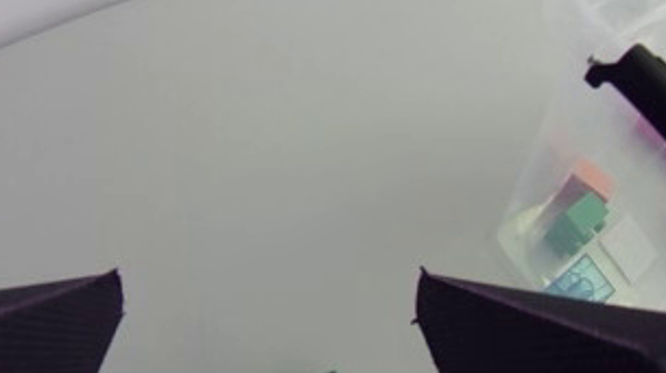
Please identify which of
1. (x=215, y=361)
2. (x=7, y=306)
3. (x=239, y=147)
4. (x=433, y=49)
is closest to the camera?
(x=7, y=306)

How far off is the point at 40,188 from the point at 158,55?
0.144 m

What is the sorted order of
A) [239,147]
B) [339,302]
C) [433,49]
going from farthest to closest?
1. [433,49]
2. [239,147]
3. [339,302]

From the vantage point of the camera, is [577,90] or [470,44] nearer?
[577,90]

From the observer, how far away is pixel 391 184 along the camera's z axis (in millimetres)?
322

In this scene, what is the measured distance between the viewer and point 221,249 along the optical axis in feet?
0.947

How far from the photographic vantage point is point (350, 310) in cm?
27.5

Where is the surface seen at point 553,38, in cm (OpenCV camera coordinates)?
(21.3, -13.6, 42.3)

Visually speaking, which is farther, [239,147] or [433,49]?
[433,49]

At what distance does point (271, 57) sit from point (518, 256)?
23.4 centimetres

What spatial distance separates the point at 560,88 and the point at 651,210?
0.202 m

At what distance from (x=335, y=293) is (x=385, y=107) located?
0.477 feet

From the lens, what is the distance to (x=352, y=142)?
0.338 m

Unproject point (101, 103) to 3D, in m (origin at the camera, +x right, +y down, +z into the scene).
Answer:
(-0.174, -0.062, 0.340)

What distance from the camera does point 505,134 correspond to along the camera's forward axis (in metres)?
0.353

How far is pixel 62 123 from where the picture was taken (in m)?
0.329

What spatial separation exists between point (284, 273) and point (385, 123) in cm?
13.3

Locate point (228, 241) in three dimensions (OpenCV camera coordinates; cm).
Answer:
(-6.2, 3.3, 29.2)

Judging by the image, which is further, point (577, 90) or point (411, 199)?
point (411, 199)

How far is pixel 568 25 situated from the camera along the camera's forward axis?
158 mm

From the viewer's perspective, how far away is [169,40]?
0.381 m

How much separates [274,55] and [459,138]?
156mm

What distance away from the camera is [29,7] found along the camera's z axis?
36.7 cm
